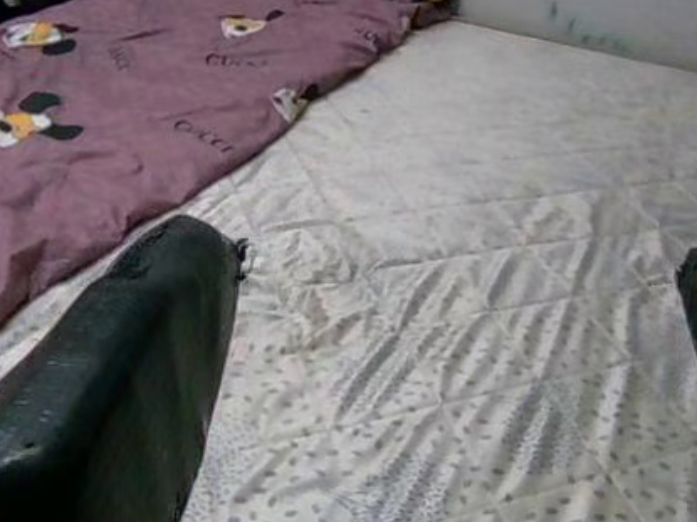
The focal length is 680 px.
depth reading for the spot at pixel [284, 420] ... 556mm
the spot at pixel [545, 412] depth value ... 563mm
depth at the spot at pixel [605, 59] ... 1214mm
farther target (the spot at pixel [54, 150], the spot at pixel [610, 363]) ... the spot at pixel [54, 150]
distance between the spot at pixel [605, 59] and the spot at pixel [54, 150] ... 933mm
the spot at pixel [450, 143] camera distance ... 933mm
